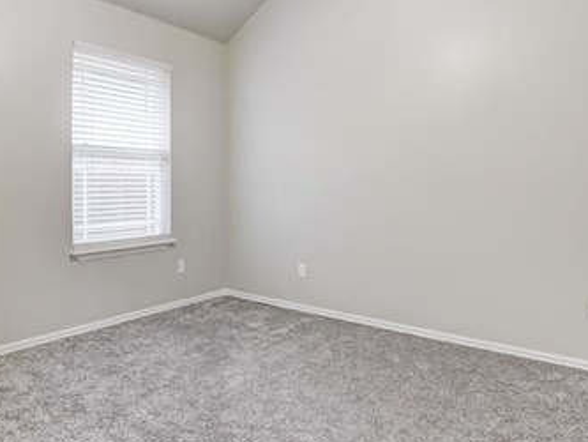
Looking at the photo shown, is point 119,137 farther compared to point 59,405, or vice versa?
point 119,137

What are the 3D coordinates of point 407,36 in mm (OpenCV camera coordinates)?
(779, -1306, 3443)

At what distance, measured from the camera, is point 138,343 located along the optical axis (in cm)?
318

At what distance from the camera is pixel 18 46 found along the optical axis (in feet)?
9.36

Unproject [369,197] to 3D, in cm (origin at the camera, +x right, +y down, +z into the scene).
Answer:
(54, -19, 371)

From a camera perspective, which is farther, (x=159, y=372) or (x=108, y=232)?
(x=108, y=232)

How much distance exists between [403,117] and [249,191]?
1.51 metres

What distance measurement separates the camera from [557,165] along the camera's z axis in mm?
3008

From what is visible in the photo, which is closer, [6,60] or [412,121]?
[6,60]

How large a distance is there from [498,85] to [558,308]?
137cm

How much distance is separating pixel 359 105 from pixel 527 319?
1.78m

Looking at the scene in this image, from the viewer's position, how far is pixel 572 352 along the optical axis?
10.1 feet

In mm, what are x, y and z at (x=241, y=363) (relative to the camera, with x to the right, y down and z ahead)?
(-323, 814, 2924)

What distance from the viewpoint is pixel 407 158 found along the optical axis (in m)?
3.52

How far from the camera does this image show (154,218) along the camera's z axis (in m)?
3.97

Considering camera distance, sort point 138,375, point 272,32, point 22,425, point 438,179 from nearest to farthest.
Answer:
point 22,425 < point 138,375 < point 438,179 < point 272,32

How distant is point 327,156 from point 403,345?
58.1 inches

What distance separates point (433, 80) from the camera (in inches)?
133

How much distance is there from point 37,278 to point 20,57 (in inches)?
56.1

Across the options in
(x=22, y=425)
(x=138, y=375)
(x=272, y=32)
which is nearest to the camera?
(x=22, y=425)

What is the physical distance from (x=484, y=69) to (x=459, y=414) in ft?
6.70

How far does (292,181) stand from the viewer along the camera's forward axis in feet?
13.4

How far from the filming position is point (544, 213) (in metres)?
3.08
